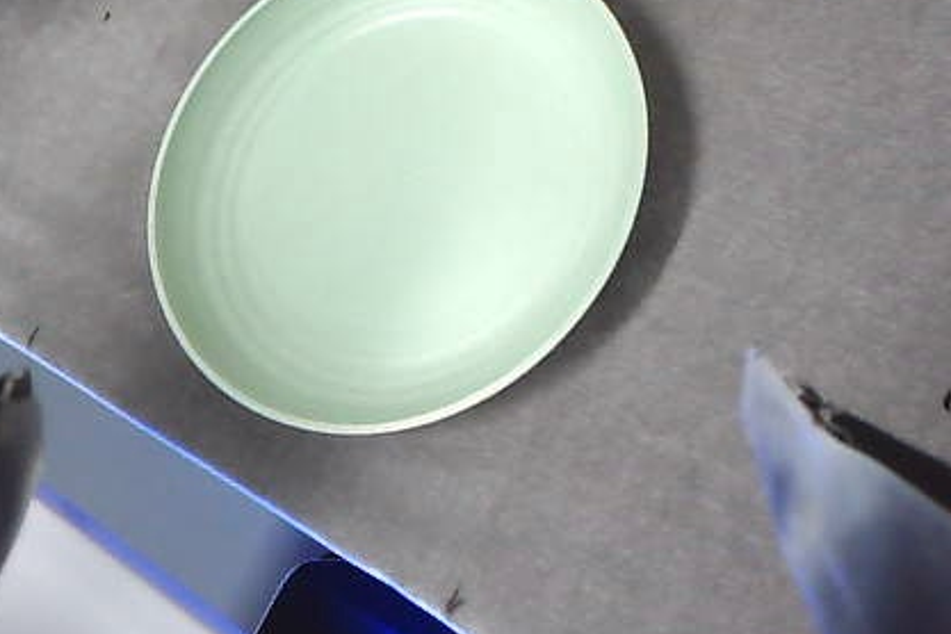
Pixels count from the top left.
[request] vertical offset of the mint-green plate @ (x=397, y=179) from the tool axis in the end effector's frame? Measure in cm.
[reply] down by 6.2
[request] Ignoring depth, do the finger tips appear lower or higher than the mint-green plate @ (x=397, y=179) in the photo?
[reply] lower
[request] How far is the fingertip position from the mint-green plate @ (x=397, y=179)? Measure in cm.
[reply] 26.1
